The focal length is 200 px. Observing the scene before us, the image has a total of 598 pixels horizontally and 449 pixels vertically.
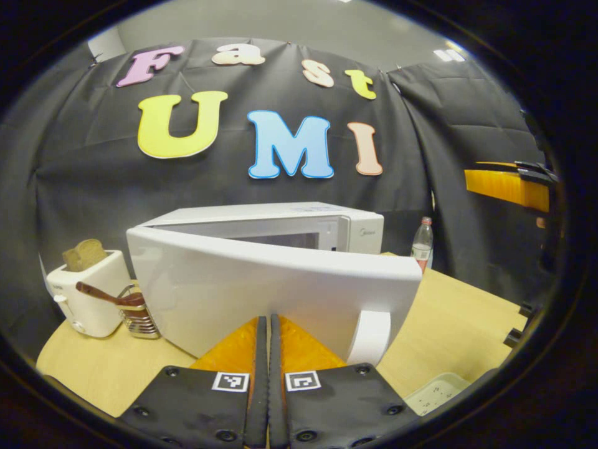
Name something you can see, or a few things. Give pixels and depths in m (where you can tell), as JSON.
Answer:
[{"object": "table", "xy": [448, 324]}, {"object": "white toaster", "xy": [98, 314]}, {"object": "wire rack", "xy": [139, 315]}, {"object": "bottle", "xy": [422, 239], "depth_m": 0.554}, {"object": "microwave door", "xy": [273, 293], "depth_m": 0.143}, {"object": "white handle", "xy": [372, 337], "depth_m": 0.103}]

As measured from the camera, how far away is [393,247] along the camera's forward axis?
97.2 cm

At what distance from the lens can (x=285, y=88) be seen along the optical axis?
704 mm

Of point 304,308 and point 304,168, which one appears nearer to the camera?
point 304,308

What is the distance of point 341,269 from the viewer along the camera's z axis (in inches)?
4.94

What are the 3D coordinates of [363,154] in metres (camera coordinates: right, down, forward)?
(0.324, -0.378, 0.883)

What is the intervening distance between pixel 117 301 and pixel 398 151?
1.359m

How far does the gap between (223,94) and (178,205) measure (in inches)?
21.13

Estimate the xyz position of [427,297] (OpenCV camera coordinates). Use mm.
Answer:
(400, 240, 476)

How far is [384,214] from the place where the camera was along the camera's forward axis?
93.8cm

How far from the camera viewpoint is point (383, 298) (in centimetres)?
11.9

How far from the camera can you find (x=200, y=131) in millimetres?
577

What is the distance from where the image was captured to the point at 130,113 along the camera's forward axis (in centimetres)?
43.2

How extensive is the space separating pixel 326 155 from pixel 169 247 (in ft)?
2.529

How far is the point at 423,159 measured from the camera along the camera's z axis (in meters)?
1.002

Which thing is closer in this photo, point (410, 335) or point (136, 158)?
point (410, 335)

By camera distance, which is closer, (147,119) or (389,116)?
(147,119)

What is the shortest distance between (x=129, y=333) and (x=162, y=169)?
0.579m
